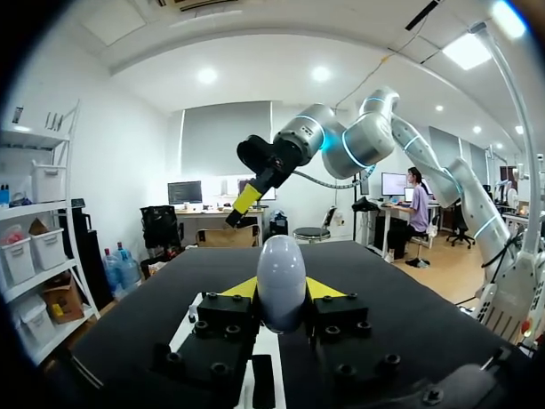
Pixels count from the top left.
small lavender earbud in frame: no
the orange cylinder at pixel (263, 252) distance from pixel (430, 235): no orange cylinder in view
depth reading for the case at pixel (280, 280): 8.4 cm
